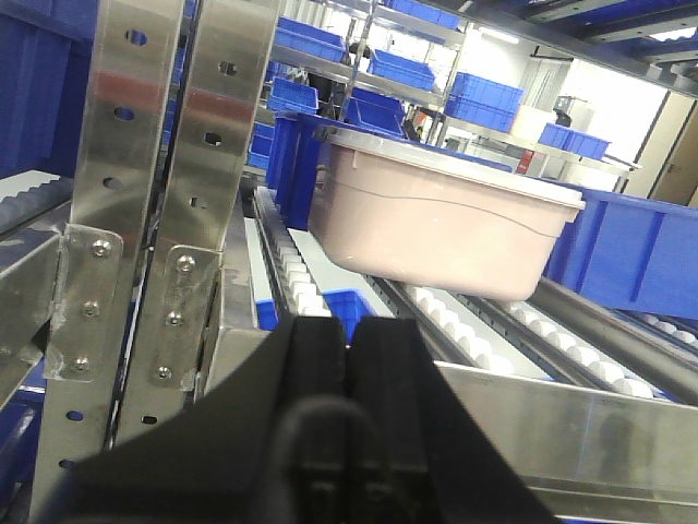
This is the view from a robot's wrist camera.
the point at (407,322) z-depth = 11.2 centimeters.
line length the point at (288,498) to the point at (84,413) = 41.6 centimeters.
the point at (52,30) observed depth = 53.5 centimeters.
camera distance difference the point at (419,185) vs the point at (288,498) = 52.2 centimeters.
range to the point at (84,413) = 42.2 centimeters.
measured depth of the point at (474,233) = 62.5 centimeters.
